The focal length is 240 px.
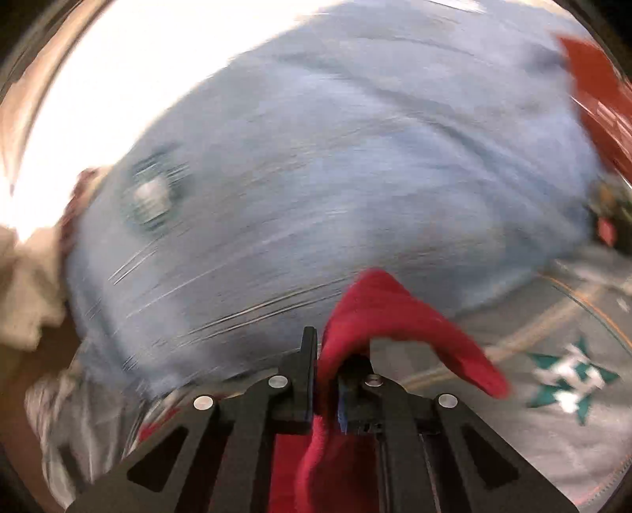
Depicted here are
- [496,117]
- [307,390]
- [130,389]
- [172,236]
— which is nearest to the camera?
[307,390]

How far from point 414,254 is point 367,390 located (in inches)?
8.47

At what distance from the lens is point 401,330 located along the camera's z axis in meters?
0.089

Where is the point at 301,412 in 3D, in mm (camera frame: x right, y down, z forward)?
(-6, 44, 64)

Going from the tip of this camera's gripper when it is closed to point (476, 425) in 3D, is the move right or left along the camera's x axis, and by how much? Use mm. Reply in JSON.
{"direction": "right", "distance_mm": 43}

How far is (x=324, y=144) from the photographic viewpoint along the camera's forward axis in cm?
24.9

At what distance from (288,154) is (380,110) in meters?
0.119

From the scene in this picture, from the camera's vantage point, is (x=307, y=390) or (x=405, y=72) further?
(x=405, y=72)

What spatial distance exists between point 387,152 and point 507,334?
0.234m

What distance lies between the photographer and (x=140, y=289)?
343 mm

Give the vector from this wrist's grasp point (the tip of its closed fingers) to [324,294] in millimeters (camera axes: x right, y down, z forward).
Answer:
(4, -4, 161)

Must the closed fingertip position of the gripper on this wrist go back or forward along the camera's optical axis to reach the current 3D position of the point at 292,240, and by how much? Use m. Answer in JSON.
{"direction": "forward", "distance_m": 0.153}

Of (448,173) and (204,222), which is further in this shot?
(204,222)

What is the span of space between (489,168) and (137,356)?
0.691 metres

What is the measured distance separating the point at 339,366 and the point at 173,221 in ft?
1.079

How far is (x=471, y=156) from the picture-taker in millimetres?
218

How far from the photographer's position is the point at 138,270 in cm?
33.6

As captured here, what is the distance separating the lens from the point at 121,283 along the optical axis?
0.352 meters

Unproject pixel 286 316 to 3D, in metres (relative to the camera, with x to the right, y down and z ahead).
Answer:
(-0.044, 0.063, 0.309)

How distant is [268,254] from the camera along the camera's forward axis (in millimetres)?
292

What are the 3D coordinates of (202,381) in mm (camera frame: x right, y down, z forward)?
(-212, 206, 365)

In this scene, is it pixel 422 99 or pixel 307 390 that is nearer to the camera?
pixel 307 390

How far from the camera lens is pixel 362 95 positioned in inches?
8.75

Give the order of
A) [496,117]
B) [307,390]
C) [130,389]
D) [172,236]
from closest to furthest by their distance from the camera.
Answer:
[307,390] → [496,117] → [172,236] → [130,389]

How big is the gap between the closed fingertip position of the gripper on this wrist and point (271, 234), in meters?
0.184

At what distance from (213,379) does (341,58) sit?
523 millimetres

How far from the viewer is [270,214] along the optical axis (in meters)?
0.281
